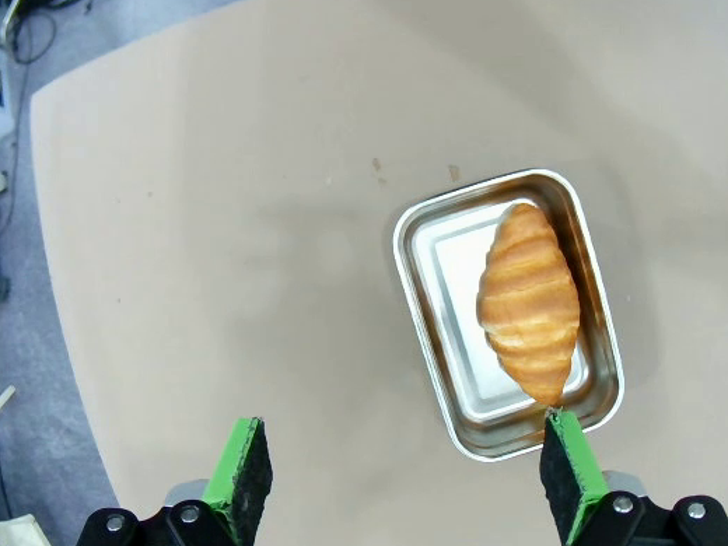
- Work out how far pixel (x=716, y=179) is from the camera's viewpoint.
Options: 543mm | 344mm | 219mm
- 344mm
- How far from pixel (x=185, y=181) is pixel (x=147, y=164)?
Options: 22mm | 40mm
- 40mm
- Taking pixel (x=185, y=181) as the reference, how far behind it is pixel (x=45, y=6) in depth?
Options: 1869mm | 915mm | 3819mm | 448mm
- 915mm
